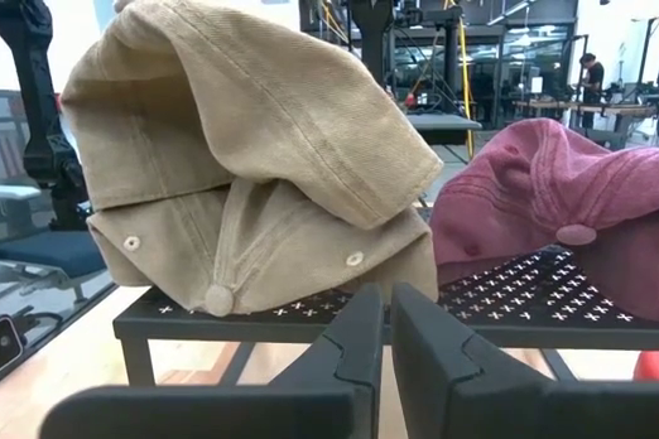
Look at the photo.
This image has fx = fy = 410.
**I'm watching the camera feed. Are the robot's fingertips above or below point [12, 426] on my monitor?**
Above.

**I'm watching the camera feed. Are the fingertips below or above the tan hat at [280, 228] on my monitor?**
Below.

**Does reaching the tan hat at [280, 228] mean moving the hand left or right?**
Left.

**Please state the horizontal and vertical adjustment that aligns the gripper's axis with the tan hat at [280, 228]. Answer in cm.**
Left: 4.8cm, then down: 2.1cm.

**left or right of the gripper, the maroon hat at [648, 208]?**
Right.

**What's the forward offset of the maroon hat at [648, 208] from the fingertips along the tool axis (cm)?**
Around 9.5cm.

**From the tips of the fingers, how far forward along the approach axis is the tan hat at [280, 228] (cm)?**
Around 10.9cm.

